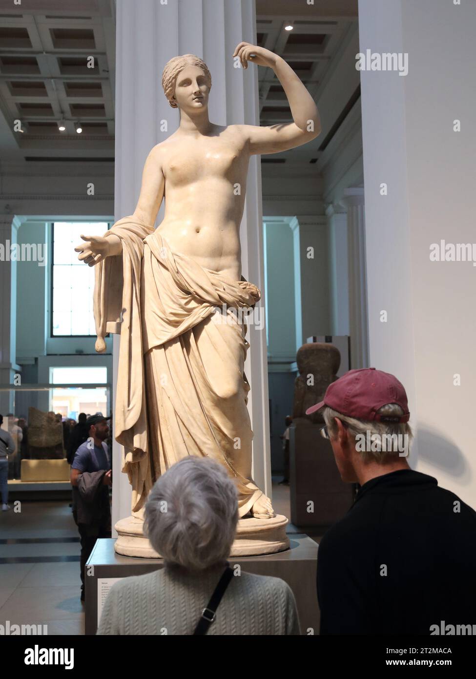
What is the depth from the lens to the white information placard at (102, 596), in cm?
313.9
